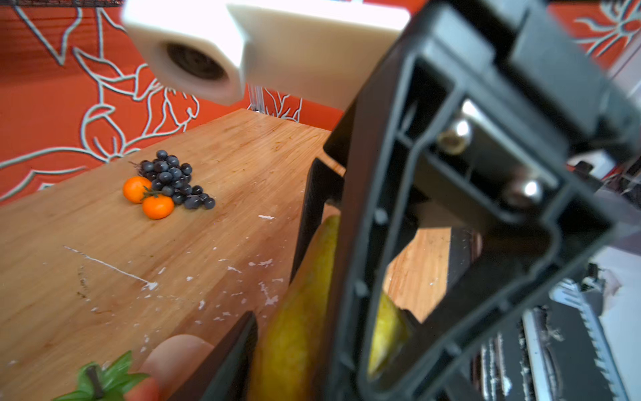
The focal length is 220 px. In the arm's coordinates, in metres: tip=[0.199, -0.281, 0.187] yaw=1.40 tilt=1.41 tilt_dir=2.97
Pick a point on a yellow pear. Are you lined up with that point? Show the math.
Yellow pear: at (285, 354)
Going straight down, the gripper lands at: (323, 322)
Error right in the picture ≈ -0.012 m
Error up in the picture ≈ -0.020 m
Picture right, in the arm's axes = (cos(yaw), sin(yaw)) = (cos(1.40), sin(1.40)) = (0.170, 0.985)
Picture up, in the arm's axes = (-sin(yaw), cos(yaw)) = (-0.985, 0.170)
Move = error right · picture right + error up · picture up = -0.012 · (0.170, 0.985) + (-0.020) · (-0.985, 0.170) = (0.018, -0.015) m
New position = tip + move = (0.199, -0.281) + (0.018, -0.015) = (0.217, -0.296) m
Length of the move = √(0.018² + (-0.015)²) = 0.023 m
Lined up (within 0.02 m)? 0.023 ≥ 0.02, so no
